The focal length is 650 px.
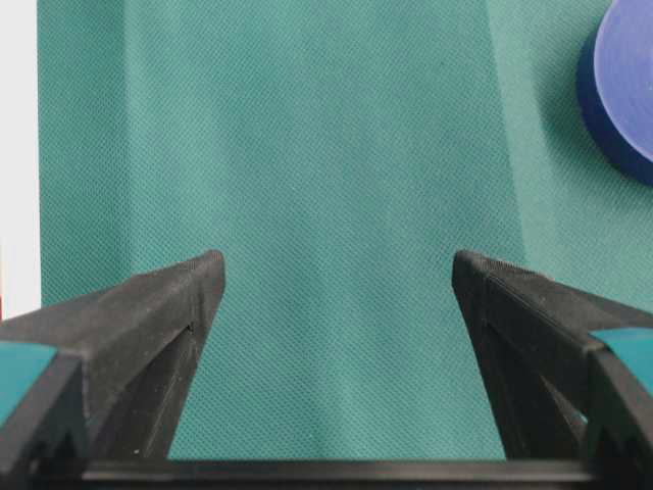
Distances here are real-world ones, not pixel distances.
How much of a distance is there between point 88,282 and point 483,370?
0.453 ft

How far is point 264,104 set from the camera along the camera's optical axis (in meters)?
0.23

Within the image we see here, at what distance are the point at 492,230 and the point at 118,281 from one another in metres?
0.13

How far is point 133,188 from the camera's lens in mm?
224

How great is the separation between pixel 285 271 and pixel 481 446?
0.08 metres

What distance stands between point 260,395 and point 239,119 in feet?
0.31

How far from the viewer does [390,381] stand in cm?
20.9

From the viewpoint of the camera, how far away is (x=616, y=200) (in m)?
0.21

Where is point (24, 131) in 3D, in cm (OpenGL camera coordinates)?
(-10.3, 3.9, -23.0)

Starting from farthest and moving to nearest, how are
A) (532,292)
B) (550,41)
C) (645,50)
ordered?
(550,41)
(645,50)
(532,292)

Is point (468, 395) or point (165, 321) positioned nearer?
point (165, 321)

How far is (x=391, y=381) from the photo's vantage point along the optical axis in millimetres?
209

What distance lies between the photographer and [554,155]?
0.22 meters

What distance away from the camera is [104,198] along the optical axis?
0.22 metres

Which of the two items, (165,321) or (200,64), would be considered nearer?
(165,321)

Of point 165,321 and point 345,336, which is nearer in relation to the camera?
point 165,321

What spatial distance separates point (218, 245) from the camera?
8.63 inches

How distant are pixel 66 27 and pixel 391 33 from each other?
0.12 metres

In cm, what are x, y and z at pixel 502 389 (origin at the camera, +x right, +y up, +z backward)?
(3.8, -3.0, -13.2)

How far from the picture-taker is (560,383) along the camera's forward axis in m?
0.10

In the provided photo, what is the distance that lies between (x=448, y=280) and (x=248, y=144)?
0.08 meters

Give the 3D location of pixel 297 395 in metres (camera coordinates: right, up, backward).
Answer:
(-0.006, -0.050, -0.210)

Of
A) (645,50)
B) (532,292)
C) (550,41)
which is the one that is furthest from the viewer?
(550,41)
